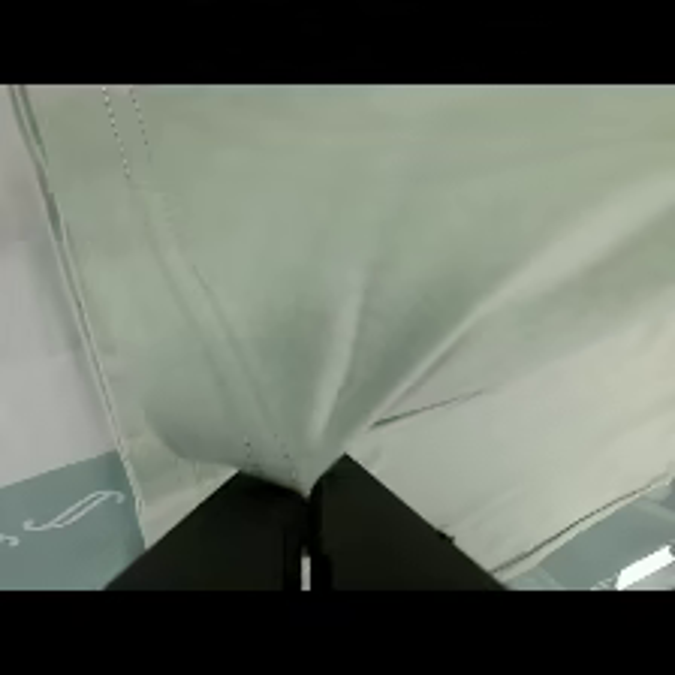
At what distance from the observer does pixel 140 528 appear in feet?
0.842

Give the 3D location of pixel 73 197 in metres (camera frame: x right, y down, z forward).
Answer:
(-0.065, -0.041, 0.196)

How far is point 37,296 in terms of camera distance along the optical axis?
20.2 centimetres

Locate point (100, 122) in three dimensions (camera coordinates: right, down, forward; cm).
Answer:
(-5.6, -6.0, 19.1)

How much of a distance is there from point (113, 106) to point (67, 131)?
0.53 inches

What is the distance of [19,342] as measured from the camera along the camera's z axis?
0.205 metres

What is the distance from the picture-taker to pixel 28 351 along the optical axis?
208mm

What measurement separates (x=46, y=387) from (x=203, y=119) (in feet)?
0.298

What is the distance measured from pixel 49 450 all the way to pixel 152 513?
48mm

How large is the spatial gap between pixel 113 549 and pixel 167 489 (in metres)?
0.028

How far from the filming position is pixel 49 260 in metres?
0.200

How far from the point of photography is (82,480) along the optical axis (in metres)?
0.235

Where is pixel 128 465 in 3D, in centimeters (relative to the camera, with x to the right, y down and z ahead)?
(-6.2, 3.9, 24.1)

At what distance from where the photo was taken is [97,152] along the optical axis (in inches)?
7.62

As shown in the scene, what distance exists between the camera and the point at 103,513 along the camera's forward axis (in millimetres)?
245

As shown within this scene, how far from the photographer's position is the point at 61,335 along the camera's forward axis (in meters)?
0.211

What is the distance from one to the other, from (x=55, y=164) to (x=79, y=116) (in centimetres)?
1.4
